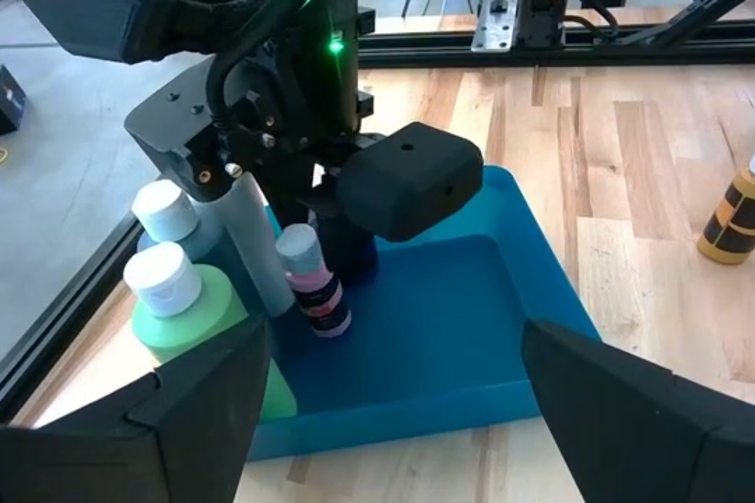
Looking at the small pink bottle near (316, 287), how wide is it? about 28 millimetres
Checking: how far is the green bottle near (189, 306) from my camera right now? about 205 millimetres
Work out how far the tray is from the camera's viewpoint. about 319 millimetres
